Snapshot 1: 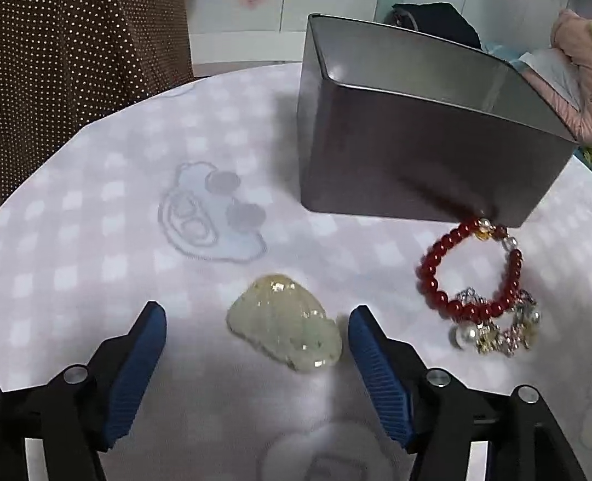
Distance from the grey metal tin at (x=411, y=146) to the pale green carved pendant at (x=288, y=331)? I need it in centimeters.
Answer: Around 8.8 centimetres, point to point.
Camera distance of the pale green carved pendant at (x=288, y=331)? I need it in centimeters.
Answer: It's about 12.1 centimetres away.
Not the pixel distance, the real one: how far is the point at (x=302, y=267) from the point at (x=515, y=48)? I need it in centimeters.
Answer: Straight line: 184.0 centimetres.
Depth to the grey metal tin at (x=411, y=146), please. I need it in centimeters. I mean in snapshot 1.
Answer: 12.9 centimetres from the camera.
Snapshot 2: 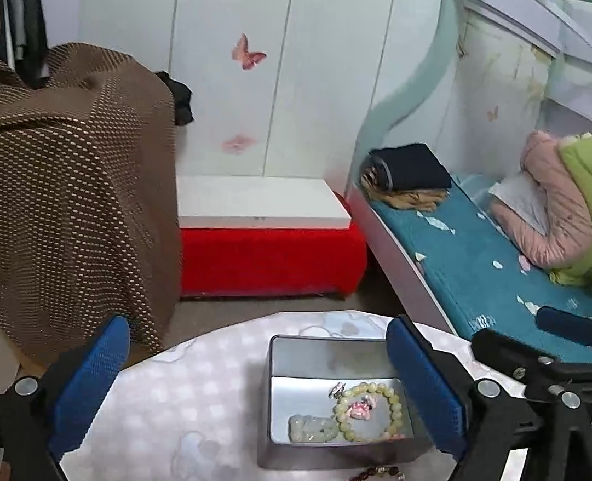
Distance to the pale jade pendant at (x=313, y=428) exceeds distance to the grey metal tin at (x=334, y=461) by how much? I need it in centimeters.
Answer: Something like 4.5 centimetres.
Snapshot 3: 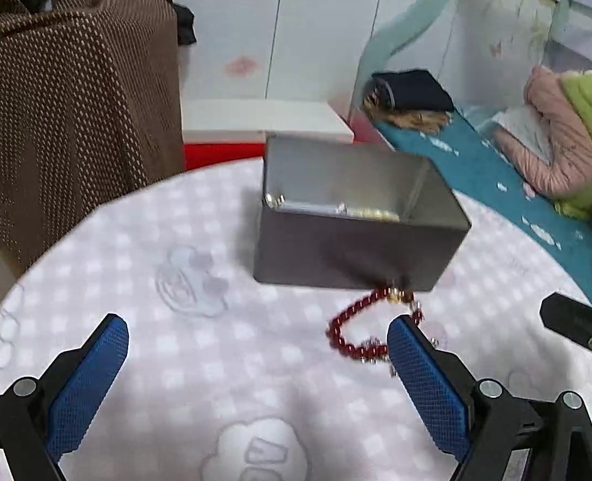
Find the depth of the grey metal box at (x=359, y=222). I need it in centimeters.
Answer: 19.6 centimetres, roughly.
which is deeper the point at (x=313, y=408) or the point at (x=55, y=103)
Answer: It would be the point at (x=55, y=103).
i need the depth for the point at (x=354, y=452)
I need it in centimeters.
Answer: The camera is 15.7 centimetres from the point at (x=354, y=452).
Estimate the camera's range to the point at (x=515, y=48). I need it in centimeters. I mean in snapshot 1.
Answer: Looks like 122.8 centimetres.
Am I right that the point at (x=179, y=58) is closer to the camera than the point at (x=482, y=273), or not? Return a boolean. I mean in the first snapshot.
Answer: false
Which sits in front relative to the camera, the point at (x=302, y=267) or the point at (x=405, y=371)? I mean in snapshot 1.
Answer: The point at (x=405, y=371) is closest.
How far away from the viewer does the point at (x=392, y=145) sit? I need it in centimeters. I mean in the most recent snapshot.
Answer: It's about 111.5 centimetres away.
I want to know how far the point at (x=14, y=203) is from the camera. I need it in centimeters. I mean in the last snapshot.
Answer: Maybe 55.9 centimetres.
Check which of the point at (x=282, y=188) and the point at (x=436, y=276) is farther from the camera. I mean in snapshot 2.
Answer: Looks like the point at (x=282, y=188).
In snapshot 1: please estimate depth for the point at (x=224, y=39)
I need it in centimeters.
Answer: Roughly 99.8 centimetres from the viewpoint.
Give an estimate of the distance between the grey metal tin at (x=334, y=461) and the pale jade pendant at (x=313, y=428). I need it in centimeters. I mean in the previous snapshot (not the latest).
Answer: Approximately 4.8 centimetres.
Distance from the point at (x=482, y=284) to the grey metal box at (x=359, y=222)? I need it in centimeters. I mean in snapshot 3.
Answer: Around 15.7 centimetres.
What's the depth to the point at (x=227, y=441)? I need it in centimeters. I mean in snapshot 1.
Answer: Close to 9.7 centimetres.
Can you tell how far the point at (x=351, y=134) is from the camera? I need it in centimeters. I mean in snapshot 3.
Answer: That's 113.6 centimetres.
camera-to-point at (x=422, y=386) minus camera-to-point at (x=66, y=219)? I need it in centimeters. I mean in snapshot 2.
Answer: Just about -36.3 centimetres.
